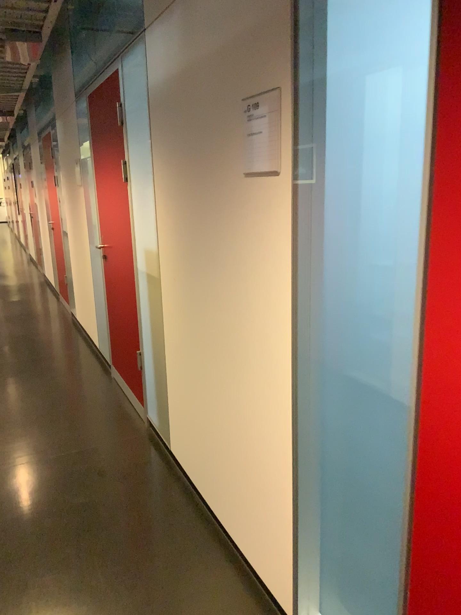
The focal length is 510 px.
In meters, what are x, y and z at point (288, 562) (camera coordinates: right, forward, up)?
(0.19, 1.64, -0.84)

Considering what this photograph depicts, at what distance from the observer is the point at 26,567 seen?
6.64ft

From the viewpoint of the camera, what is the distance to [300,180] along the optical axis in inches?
53.1

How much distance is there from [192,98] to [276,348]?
1.01 m

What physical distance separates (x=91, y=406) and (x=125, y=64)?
7.10ft

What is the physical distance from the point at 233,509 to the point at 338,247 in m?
1.18

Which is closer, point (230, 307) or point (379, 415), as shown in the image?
point (379, 415)

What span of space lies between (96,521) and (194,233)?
1362mm

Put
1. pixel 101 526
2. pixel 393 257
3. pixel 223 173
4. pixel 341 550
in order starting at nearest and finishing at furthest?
pixel 393 257 → pixel 341 550 → pixel 223 173 → pixel 101 526

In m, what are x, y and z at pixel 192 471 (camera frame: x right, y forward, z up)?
(-0.18, 2.47, -0.82)

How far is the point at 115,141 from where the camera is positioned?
137 inches

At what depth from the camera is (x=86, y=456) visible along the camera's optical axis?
284 cm

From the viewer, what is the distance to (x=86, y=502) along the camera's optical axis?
7.98 feet

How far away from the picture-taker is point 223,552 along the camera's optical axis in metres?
2.07

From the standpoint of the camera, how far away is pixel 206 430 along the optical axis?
219 centimetres

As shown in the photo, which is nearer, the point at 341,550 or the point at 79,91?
the point at 341,550

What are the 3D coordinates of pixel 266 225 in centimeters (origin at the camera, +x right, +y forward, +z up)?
(11, 150, 22)

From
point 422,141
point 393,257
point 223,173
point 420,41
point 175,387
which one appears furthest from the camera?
point 175,387

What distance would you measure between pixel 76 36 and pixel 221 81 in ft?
9.69

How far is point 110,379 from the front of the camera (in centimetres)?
399

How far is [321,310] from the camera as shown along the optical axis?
1.43 m

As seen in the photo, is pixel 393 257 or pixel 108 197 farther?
pixel 108 197

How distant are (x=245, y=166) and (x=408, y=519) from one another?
1.07m
